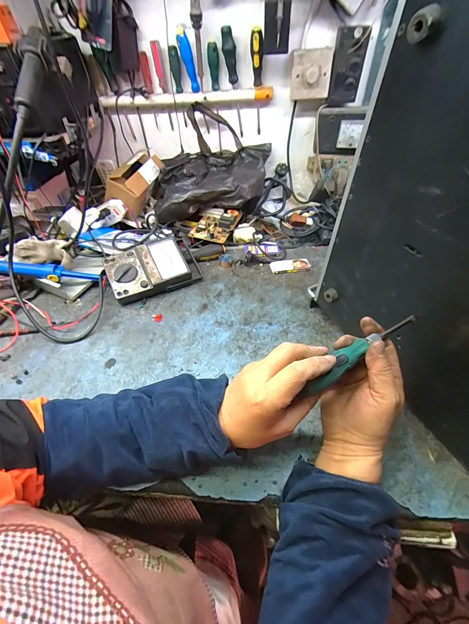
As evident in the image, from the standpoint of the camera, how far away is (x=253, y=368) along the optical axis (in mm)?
291

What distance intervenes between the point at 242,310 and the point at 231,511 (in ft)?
1.593

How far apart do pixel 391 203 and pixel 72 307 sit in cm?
62.0

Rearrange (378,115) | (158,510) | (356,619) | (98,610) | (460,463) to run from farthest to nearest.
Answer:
(158,510) → (460,463) → (378,115) → (356,619) → (98,610)

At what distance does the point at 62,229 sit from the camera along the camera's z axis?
732mm

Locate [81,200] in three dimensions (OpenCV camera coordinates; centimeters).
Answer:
(-38.4, -28.1, 72.0)

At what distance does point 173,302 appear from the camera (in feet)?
2.022

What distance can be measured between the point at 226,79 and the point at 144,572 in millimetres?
946

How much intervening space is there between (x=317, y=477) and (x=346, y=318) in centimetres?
26.8

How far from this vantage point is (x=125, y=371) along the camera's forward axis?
0.488 meters

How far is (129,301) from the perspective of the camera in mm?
616

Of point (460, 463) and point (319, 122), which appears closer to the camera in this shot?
point (460, 463)

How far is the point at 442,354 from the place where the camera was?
1.109 feet

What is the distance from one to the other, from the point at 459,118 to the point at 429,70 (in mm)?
58

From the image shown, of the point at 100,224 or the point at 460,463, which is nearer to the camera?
the point at 460,463

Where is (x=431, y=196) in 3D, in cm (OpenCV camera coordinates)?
(20.3, -11.8, 29.2)

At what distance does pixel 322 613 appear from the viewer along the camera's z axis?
23.7 cm

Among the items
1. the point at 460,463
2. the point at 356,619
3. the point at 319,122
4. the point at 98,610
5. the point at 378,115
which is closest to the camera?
the point at 98,610

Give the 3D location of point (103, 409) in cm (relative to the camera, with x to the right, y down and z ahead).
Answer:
(-15.3, 11.4, 32.7)

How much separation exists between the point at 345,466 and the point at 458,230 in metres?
0.271

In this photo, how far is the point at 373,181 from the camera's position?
355 mm

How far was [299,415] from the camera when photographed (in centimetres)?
29.4

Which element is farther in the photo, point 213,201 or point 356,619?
point 213,201
